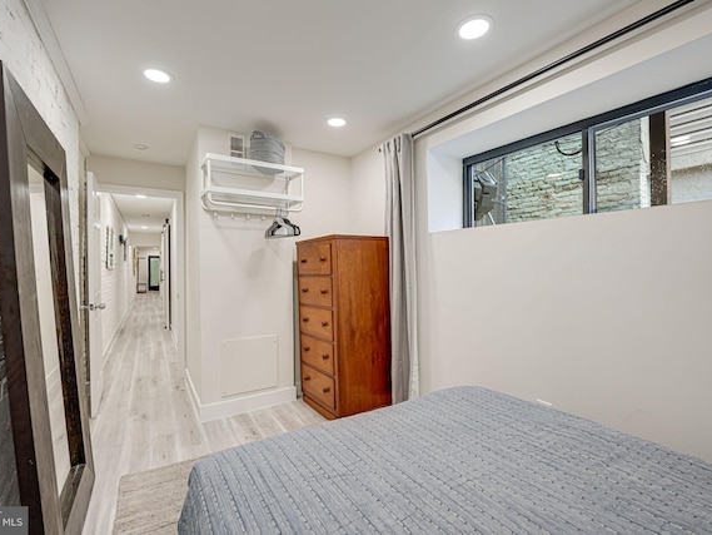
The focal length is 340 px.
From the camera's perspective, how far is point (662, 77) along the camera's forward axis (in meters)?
1.74

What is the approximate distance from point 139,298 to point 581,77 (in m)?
14.2

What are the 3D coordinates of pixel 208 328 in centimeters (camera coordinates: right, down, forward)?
(-127, 52, 282)

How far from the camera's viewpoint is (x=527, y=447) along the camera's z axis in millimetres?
1191

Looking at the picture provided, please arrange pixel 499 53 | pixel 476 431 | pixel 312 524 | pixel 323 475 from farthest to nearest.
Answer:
1. pixel 499 53
2. pixel 476 431
3. pixel 323 475
4. pixel 312 524

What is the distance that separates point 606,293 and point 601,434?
2.62 ft

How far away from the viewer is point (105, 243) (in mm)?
4353

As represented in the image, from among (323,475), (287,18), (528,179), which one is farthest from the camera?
(528,179)

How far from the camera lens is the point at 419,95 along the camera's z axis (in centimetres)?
245

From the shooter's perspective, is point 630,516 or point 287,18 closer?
point 630,516

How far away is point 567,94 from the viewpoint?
1907mm

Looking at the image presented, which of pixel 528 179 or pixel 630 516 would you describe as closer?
pixel 630 516

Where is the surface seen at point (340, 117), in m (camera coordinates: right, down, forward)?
(-0.13, -1.22, 2.72)

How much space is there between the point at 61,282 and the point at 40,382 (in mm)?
767

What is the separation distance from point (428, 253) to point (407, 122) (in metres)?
1.13

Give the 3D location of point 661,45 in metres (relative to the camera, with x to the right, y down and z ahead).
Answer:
(1.35, -0.98, 1.55)

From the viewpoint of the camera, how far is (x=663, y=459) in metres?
1.12

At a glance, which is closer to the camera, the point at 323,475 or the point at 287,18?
the point at 323,475

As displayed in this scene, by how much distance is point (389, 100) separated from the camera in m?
2.51

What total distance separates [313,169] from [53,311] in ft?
8.16

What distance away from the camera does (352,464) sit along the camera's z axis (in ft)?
3.52

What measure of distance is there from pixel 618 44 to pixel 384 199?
182 centimetres

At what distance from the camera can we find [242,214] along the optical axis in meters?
2.99
